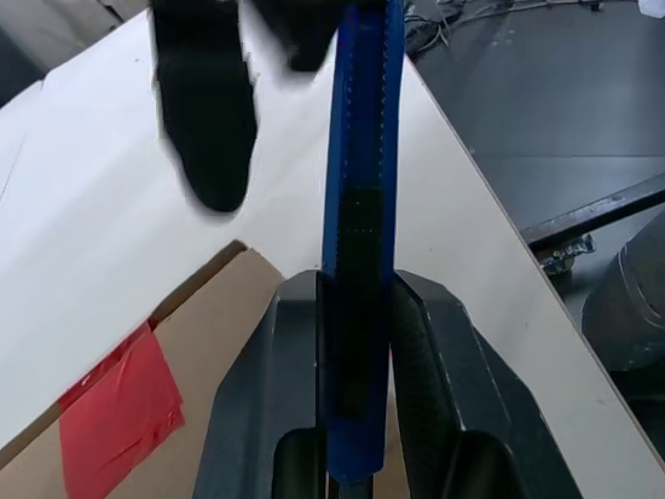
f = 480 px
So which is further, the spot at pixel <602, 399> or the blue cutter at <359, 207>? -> The spot at pixel <602, 399> is the more distant one.
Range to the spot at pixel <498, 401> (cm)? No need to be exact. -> Roughly 6 cm from the viewpoint.
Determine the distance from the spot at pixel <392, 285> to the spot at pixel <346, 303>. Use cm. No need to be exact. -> I'd say 1 cm.
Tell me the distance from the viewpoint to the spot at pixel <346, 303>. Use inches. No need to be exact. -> 4 in from the camera.
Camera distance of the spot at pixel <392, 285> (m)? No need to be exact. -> 0.09 m.
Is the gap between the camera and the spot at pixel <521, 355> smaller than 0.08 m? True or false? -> False.
